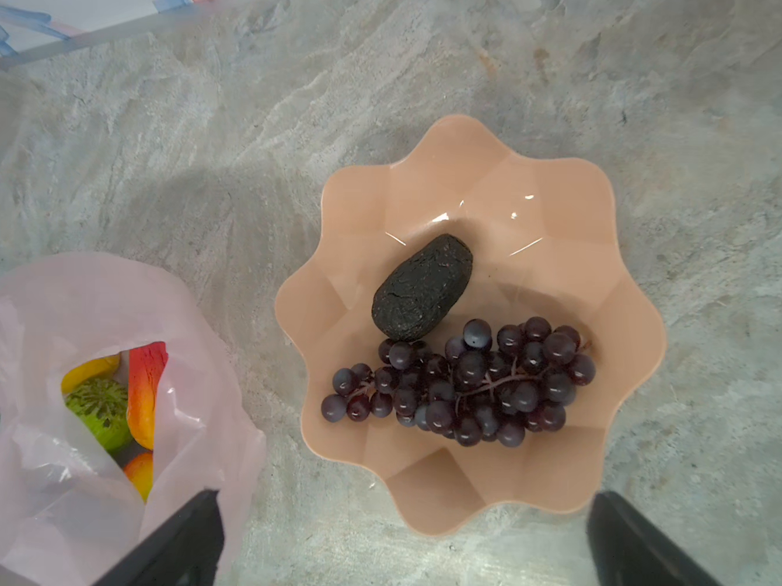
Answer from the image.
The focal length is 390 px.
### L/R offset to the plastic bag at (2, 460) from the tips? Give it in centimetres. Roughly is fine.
left 21

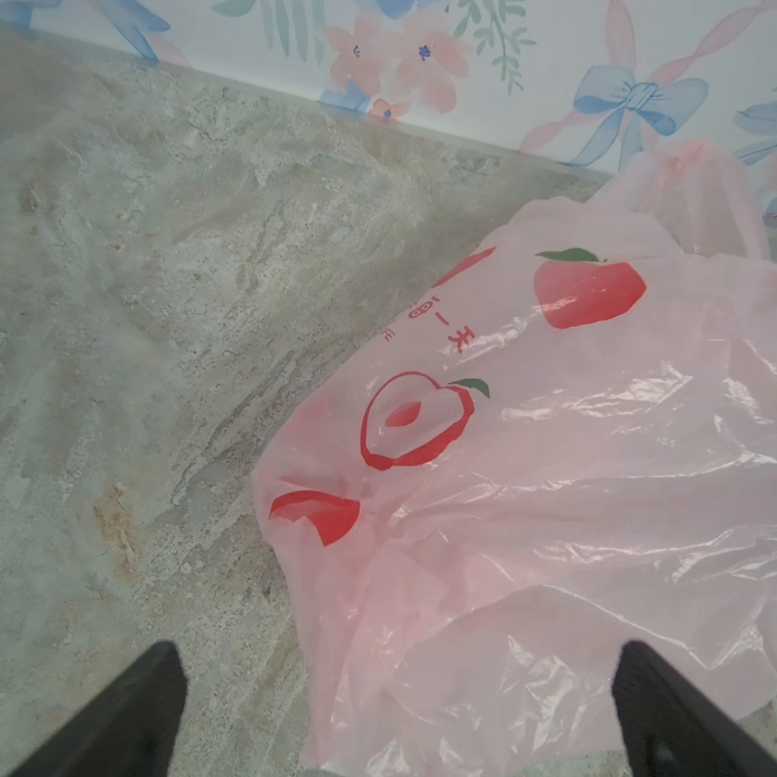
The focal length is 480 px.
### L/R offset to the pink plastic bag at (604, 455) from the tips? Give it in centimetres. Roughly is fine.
right 10

